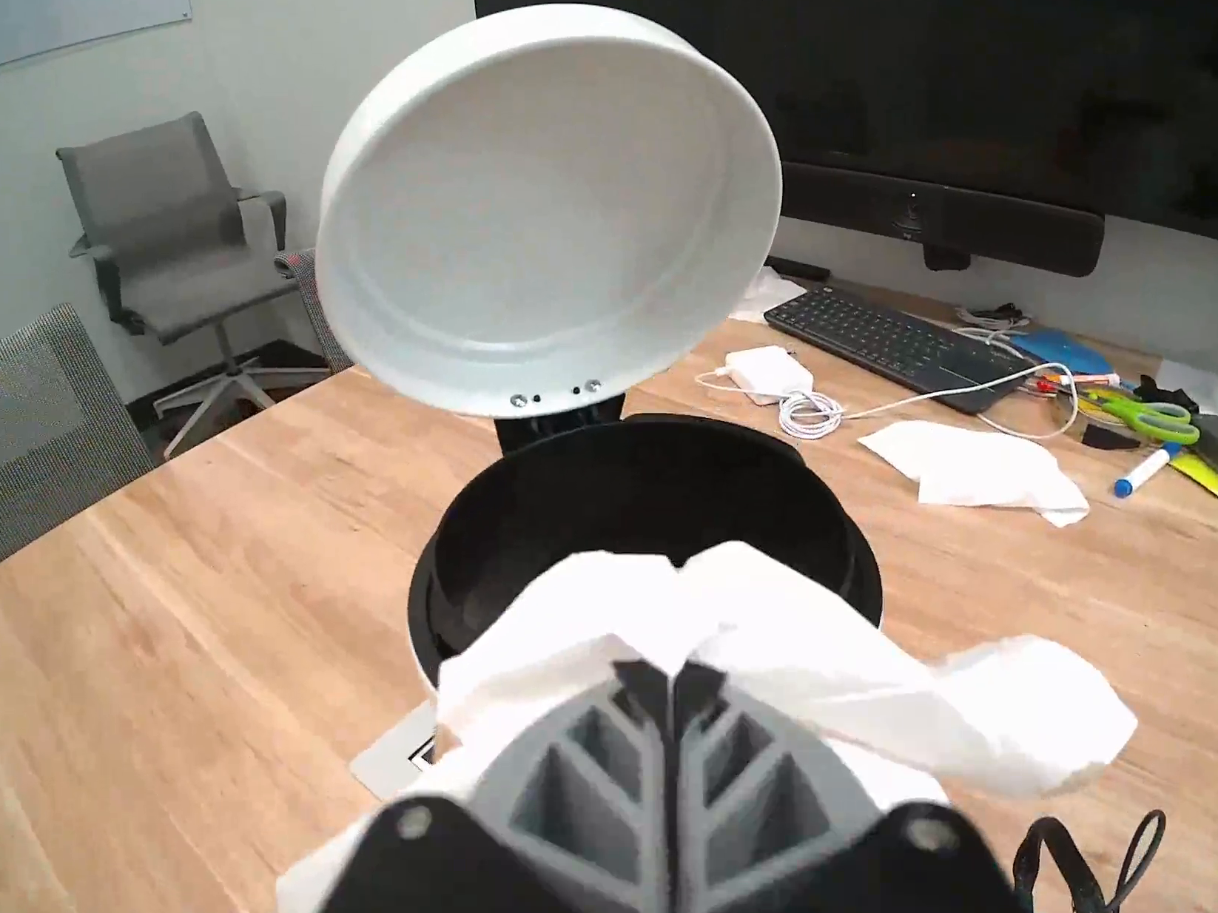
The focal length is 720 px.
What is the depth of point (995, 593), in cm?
57.3
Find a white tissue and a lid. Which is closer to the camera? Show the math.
White tissue: pixel (964, 469), depth ≈ 68.3 cm
Lid: pixel (556, 189), depth ≈ 27.5 cm
Depths: 27.5 < 68.3
Closer: lid
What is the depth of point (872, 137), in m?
0.887
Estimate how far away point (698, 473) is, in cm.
31.4
